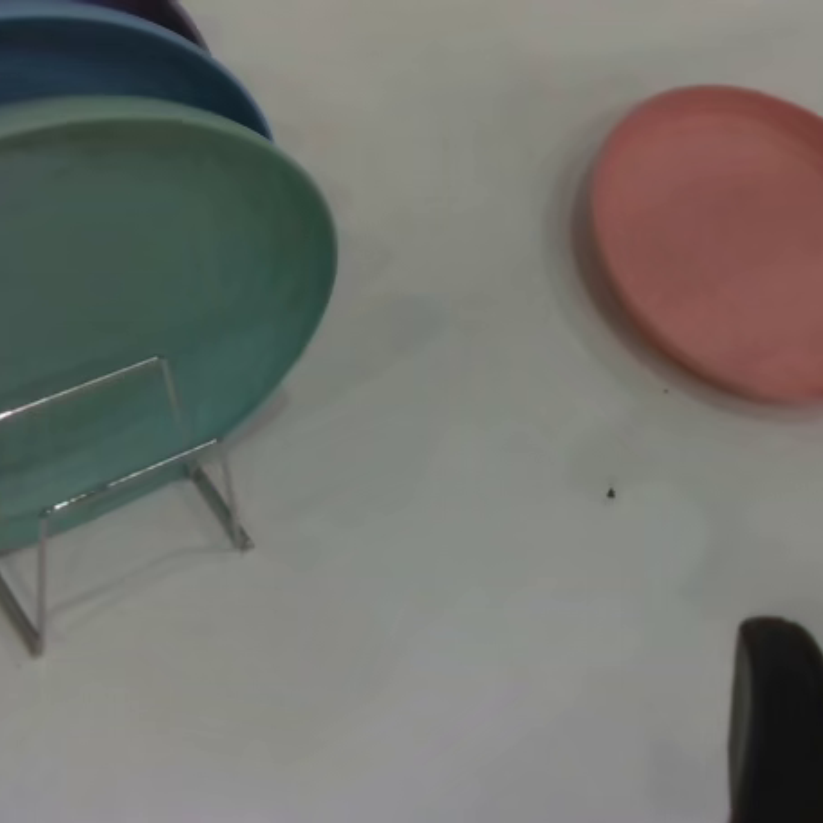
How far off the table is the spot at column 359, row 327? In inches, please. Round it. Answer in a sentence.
Relative to the table, the height of the spot at column 359, row 327 is 0in.
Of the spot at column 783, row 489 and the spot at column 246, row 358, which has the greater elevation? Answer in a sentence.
Of the spot at column 783, row 489 and the spot at column 246, row 358, the spot at column 246, row 358 is higher.
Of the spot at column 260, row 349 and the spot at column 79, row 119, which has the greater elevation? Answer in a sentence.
Of the spot at column 260, row 349 and the spot at column 79, row 119, the spot at column 79, row 119 is higher.
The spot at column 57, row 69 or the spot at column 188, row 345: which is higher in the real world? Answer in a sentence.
Of the spot at column 57, row 69 and the spot at column 188, row 345, the spot at column 57, row 69 is higher.
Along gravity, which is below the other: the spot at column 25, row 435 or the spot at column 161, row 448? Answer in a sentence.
The one that's lower is the spot at column 161, row 448.
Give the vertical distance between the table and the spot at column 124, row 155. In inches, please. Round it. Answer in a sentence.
Measured up from the table, the spot at column 124, row 155 is at 7in.
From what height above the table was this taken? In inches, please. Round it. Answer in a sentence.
The lens's height over the table is 17in.
